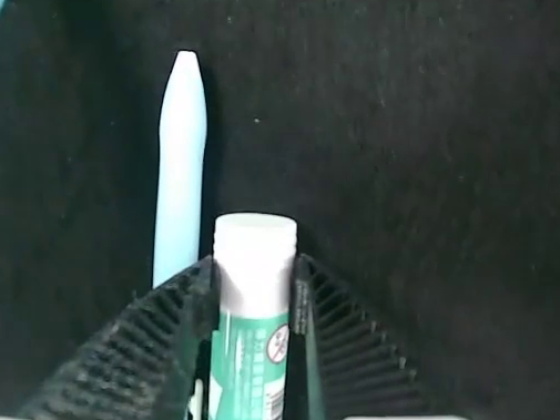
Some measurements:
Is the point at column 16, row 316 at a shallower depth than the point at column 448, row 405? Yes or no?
no
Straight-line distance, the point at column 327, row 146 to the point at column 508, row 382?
~8.0 centimetres
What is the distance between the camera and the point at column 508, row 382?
~13.9 centimetres
